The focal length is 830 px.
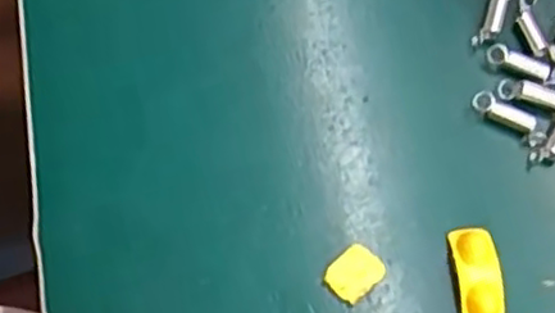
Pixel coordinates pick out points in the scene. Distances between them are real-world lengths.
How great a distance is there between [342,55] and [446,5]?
45mm

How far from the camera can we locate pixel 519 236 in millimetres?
276

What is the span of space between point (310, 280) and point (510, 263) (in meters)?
0.067

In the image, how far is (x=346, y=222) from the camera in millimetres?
272

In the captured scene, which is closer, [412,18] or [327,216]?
[327,216]

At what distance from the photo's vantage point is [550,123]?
0.945 ft

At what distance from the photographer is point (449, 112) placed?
0.955ft

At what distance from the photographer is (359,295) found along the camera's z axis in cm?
26.4

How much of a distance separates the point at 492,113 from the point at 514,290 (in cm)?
6.2

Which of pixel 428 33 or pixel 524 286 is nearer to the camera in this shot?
pixel 524 286

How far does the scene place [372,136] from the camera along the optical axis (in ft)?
0.937

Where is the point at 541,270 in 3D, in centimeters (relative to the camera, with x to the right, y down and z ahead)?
(8.8, 3.8, 27.3)

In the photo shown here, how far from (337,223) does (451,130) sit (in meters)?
0.054

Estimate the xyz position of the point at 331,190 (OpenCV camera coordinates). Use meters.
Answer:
(0.018, 0.011, 0.277)

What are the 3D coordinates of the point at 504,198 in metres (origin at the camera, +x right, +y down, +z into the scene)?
(0.077, 0.014, 0.280)

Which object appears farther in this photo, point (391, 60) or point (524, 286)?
point (391, 60)

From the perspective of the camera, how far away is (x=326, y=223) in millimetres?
272

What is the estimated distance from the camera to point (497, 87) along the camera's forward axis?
0.294 meters

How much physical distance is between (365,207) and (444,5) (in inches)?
3.36

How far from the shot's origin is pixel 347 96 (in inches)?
11.40

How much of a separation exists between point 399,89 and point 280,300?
88mm
